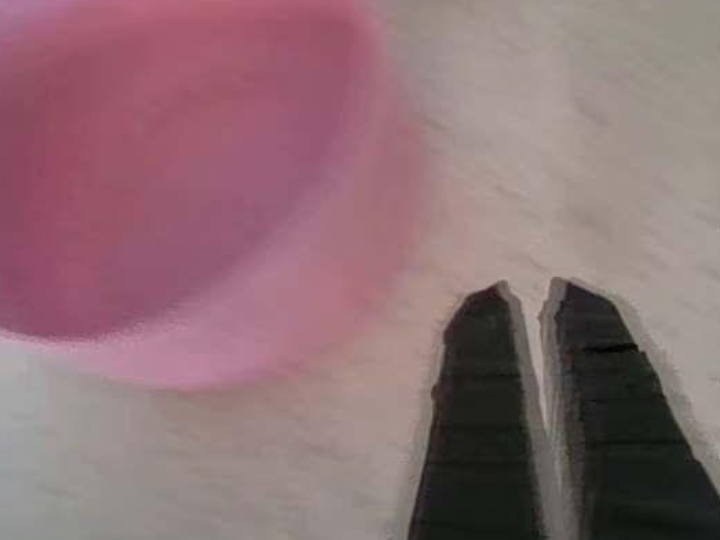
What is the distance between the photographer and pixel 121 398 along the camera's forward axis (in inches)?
8.77

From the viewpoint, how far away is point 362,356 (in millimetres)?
206

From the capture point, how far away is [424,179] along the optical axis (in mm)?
209

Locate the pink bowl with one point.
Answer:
[150, 138]

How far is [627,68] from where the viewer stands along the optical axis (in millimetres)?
205

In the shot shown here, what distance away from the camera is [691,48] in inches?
7.92

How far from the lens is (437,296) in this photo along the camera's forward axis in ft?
0.672

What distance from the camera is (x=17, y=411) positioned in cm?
22.9

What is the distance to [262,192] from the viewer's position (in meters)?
0.227
